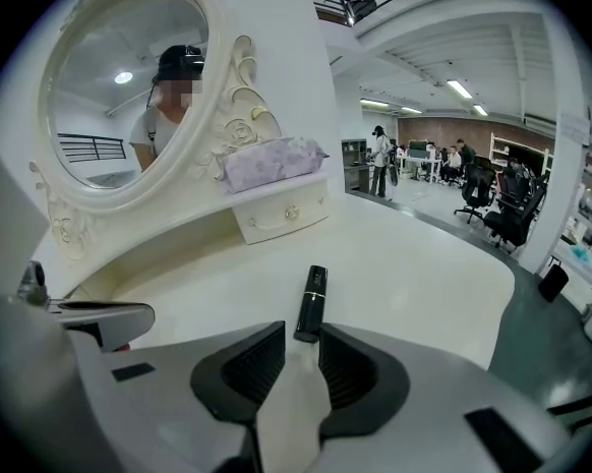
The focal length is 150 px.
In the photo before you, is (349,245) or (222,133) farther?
(222,133)

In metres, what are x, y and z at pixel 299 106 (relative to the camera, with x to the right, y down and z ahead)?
(0.005, -0.304, 0.303)

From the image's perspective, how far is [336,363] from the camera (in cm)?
7.3

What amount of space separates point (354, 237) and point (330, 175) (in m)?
0.248

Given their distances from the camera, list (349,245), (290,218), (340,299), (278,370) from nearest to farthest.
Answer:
(278,370) < (340,299) < (349,245) < (290,218)

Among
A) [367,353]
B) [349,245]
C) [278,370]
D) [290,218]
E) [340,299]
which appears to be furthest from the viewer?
[290,218]

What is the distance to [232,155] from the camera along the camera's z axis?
205 millimetres

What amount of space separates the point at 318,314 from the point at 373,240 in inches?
5.48

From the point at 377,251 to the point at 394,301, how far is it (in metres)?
0.077

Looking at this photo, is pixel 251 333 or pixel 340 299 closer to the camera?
pixel 251 333

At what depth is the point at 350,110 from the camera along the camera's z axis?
251.5 centimetres

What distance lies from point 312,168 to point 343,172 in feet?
0.741

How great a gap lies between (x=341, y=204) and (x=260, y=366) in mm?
331

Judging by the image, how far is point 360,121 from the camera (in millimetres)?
2631

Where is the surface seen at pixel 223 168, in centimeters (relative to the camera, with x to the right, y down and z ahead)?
(-10.7, -10.1, 20.8)

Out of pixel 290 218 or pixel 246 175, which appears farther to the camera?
pixel 290 218

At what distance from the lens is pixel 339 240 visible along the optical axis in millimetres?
224

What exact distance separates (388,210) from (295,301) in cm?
25.8

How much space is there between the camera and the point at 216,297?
173 mm

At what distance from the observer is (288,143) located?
21.9cm

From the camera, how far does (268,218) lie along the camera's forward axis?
24.8cm

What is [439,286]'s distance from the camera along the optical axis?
0.117 metres

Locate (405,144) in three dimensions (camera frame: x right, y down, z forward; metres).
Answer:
(3.296, -2.882, 3.741)
